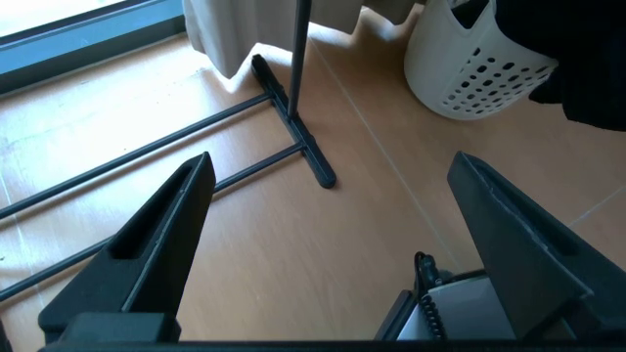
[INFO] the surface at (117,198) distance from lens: 0.585 m
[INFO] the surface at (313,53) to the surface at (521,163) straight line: 0.562 m
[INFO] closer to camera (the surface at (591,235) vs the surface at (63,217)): the surface at (63,217)
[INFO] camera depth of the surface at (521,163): 0.756 m
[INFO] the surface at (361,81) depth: 0.747 m
